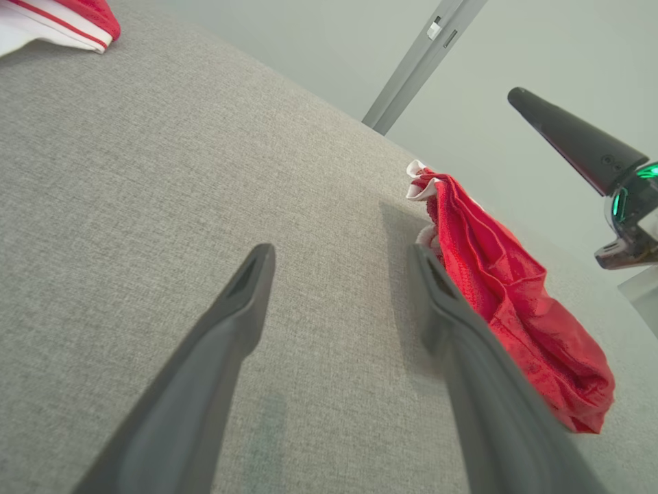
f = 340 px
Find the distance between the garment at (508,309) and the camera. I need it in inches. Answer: Looking through the camera, the garment at (508,309) is about 7 in away.
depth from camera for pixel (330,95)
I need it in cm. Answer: In camera coordinates, pixel (330,95) has a depth of 70 cm.
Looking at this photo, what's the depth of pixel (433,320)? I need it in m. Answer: Along the camera's viewing axis, pixel (433,320) is 0.08 m out.
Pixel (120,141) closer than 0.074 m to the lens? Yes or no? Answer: no
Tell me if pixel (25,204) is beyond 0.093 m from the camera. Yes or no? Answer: yes
